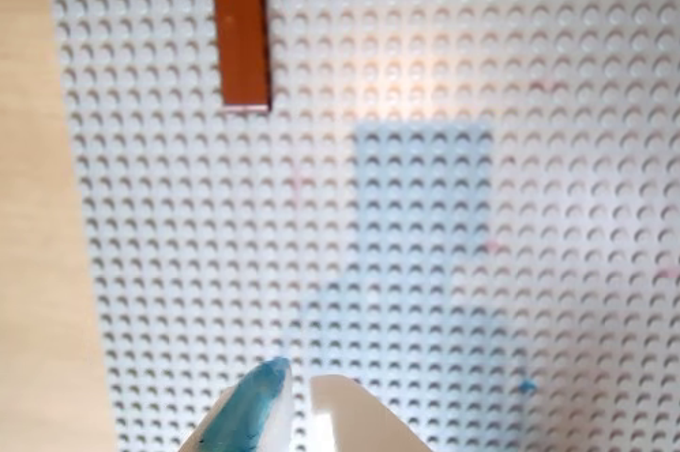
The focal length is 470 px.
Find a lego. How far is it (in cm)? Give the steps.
Pixel: (241, 22)
Edge pixels: (215, 25), (267, 21)
Size in pixels = √((267 - 215)² + (25 - 21)²) = 52 px
True size ≈ 1.6 cm
Distance from the camera = focal length · true size / size in pixels = 470 · 1.6 / 52 = 14.5 cm
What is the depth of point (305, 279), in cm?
17.0
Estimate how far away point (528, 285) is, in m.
0.159
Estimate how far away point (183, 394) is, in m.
0.193
